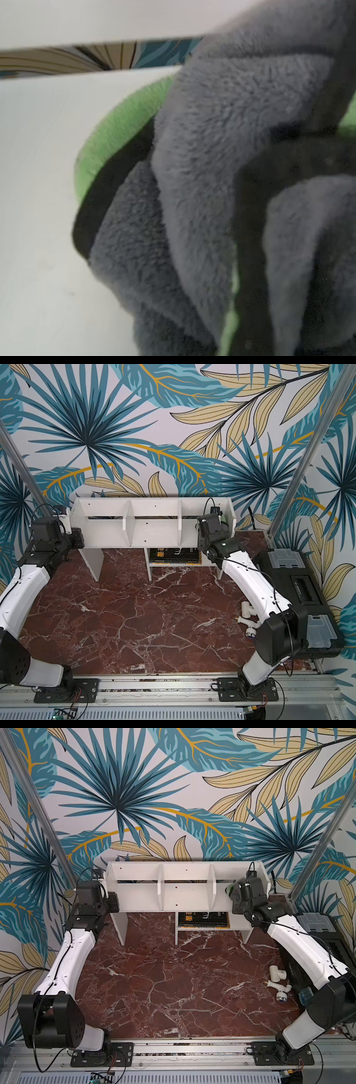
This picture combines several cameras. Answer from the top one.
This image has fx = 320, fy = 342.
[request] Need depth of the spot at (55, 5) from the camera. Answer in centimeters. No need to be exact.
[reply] 12 centimeters.
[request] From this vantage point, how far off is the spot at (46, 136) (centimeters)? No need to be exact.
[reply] 15 centimeters.
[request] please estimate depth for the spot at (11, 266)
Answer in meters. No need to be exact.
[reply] 0.13 meters.
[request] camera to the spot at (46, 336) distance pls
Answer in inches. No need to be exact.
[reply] 5 inches.
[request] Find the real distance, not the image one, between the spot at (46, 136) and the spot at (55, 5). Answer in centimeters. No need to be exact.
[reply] 5 centimeters.
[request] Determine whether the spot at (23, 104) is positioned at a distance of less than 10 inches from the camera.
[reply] Yes.
